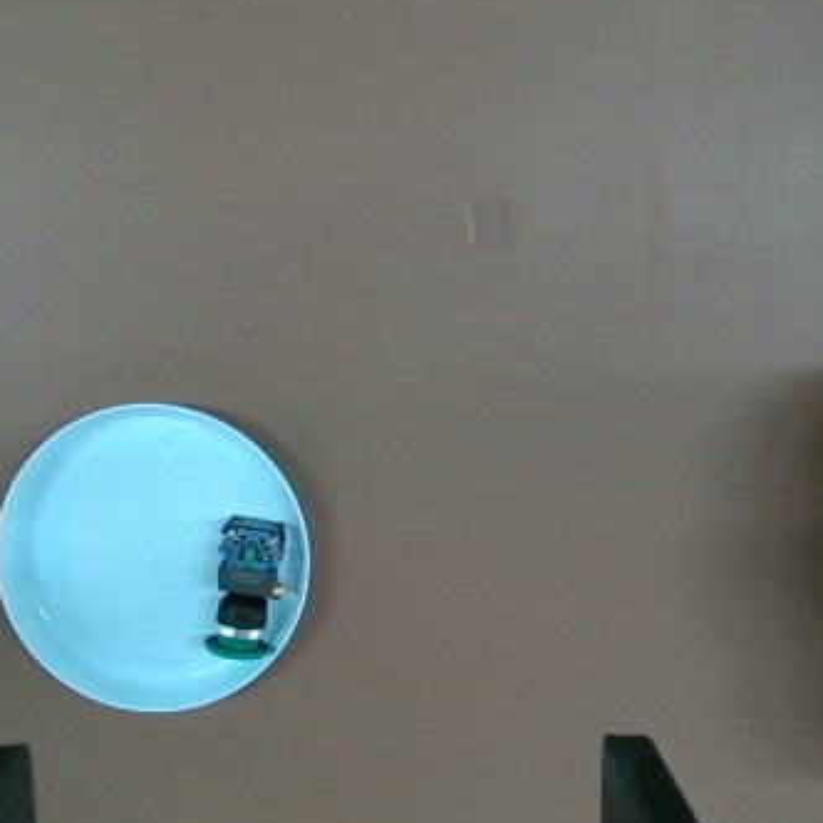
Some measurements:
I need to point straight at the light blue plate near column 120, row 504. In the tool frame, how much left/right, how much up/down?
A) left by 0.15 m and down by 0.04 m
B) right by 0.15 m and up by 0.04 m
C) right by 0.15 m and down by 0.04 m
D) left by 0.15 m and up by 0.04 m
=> A) left by 0.15 m and down by 0.04 m
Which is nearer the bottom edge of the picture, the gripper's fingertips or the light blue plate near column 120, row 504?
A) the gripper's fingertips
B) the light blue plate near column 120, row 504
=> A) the gripper's fingertips
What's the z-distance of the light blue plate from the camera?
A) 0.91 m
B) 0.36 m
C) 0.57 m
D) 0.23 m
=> C) 0.57 m
